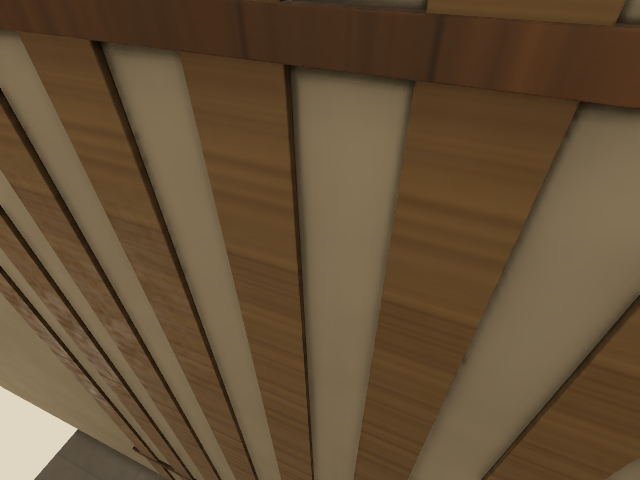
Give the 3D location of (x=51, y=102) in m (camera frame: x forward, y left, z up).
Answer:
(0.435, 0.314, 0.161)

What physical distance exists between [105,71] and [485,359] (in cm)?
49.7

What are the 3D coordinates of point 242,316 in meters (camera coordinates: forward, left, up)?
(0.552, 0.115, -0.113)

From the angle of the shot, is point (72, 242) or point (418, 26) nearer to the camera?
point (418, 26)

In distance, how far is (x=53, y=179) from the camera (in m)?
0.542

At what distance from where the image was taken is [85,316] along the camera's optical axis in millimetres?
868

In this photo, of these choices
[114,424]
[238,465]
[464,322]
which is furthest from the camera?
[114,424]

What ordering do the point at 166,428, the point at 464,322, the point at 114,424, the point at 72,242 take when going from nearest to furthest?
the point at 464,322, the point at 72,242, the point at 166,428, the point at 114,424

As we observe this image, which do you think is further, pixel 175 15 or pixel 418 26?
pixel 175 15

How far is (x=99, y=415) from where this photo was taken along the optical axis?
5.327ft

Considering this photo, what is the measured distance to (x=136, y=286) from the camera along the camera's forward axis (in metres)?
0.657

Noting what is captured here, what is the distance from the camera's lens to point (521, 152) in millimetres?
255

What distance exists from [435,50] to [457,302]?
0.757 ft

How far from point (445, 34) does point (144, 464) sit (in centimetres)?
246.7

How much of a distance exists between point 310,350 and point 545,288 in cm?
33.5

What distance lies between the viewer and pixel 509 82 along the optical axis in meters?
0.231

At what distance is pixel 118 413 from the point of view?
1392mm

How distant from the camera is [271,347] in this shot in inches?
22.72

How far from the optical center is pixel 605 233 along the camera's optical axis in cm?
27.7

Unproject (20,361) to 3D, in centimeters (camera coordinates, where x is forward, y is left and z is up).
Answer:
(156.5, 125.7, -51.0)

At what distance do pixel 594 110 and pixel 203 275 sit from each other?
0.480 m

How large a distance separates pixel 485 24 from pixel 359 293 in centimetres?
28.8

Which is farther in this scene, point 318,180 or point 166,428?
point 166,428
